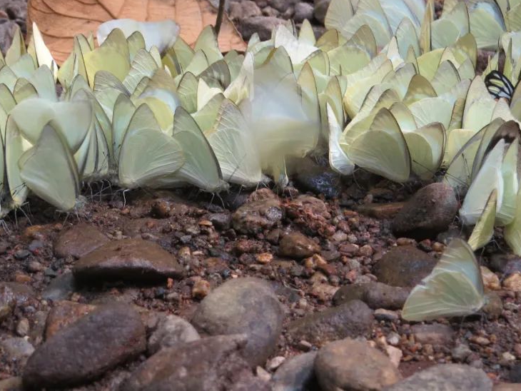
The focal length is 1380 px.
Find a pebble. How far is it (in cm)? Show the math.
Position in the image: (128, 263)
Opposite edges: (73, 265), (178, 262)
Size in the image = √((178 − 73)² + (265 − 262)²) = 105 px
Actual size ≈ 4.1 cm
Depth = focal length × actual size / size in the image = 1380 × 4.1 / 105 = 53.9 cm
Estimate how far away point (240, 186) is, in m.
0.60
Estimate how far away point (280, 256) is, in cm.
56.1
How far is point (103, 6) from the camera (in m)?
0.72
